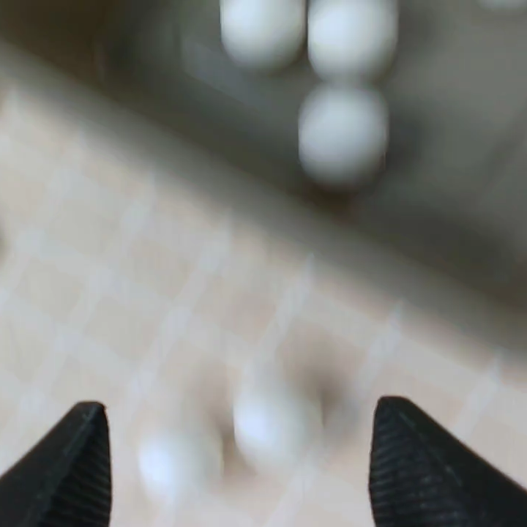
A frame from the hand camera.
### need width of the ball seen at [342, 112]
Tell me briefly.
In reality, the ball seen at [342, 112] is 4 cm wide.

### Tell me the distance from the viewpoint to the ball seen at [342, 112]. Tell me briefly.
Along the camera's viewing axis, the ball seen at [342, 112] is 28 cm out.

